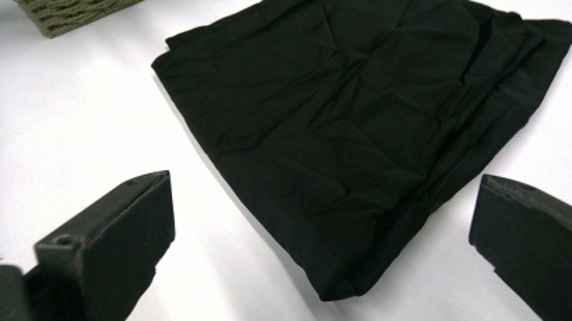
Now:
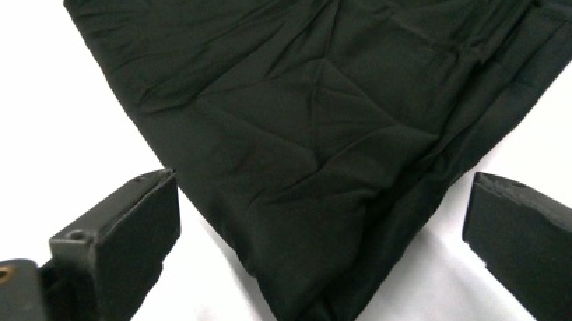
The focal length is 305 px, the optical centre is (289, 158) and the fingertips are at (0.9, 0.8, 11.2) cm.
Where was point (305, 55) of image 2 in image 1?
[334, 116]
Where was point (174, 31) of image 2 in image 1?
[237, 92]
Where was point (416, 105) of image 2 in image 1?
[410, 156]
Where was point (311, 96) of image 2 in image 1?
[338, 146]
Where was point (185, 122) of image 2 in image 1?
[252, 159]
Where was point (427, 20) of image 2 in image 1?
[420, 95]
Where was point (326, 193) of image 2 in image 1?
[352, 210]
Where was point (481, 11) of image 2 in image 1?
[457, 92]
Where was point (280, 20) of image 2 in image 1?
[314, 89]
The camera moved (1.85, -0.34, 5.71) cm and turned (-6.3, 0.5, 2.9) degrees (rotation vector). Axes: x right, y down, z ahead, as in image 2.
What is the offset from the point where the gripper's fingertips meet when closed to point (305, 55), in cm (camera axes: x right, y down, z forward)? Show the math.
Same point in image 1: (334, 116)
Lens distortion: small
With the camera's turn undone = (334, 116) rotated by (6.3, -0.5, -2.9) degrees = (329, 79)
Shift in x = 329 - 305 = 24 px
Pixels from centre = 329 - 289 = 40 px
Depth = (focal length * move right - pixels from centre * move ahead) / shift = (305 * 1.85 - 40 * 5.71) / 24 = (564.25 - 228.4) / 24 = 335.85 / 24 = 14.0 cm
Right of the camera = (x - centre x) * depth / focal length = (305 - 289) * 14.0 / 305 = 0.7 cm
Down from the camera = (y - centre y) * depth / focal length = (55 - 158) * 14.0 / 305 = -4.7 cm
Offset = (right, down, depth) - fingertips = (0.7, -4.7, 14.0) - (0.9, 0.8, 11.2) = (-0.2, -5.5, 2.8) cm
Is that point where the fingertips would close? no
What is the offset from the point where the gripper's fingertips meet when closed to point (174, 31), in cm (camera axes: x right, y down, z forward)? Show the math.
Same point in image 1: (237, 92)
Lens distortion: small
With the camera's turn undone = (237, 92) rotated by (6.3, -0.5, -2.9) degrees = (228, 59)
Shift in x = 228 - 174 = 54 px
Pixels from centre = 228 - 289 = -61 px
Depth = (focal length * move right - pixels from centre * move ahead) / shift = (305 * 1.85 - (-61) * 5.71) / 54 = (564.25 - (-348.31)) / 54 = 912.56 / 54 = 16.9 cm
Right of the camera = (x - centre x) * depth / focal length = (174 - 289) * 16.9 / 305 = -6.4 cm
Down from the camera = (y - centre y) * depth / focal length = (31 - 158) * 16.9 / 305 = -7.0 cm
Offset = (right, down, depth) - fingertips = (-6.4, -7.0, 16.9) - (0.9, 0.8, 11.2) = (-7.3, -7.8, 5.7) cm
Is that point where the fingertips would close? no
